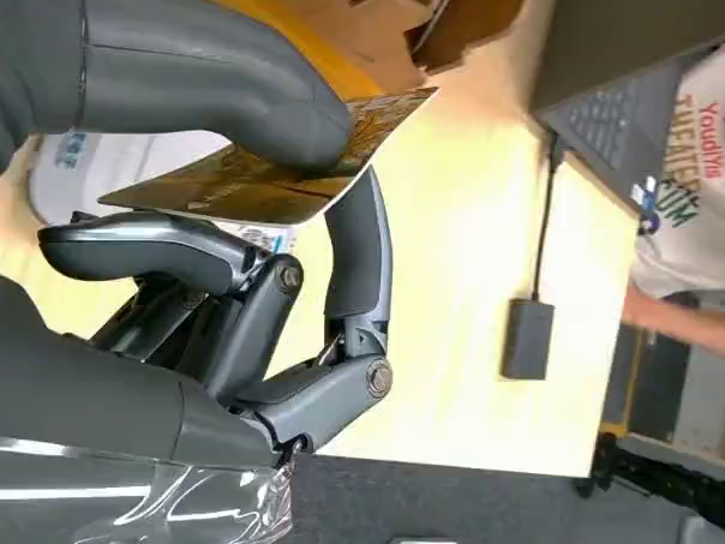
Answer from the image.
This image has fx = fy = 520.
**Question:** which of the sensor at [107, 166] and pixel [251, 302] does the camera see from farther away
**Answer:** The sensor at [107, 166].

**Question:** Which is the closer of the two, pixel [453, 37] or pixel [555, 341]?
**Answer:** Pixel [453, 37].

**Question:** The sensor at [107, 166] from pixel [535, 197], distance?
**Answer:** Approximately 0.370 m.

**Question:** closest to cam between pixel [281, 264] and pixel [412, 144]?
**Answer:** Pixel [281, 264].

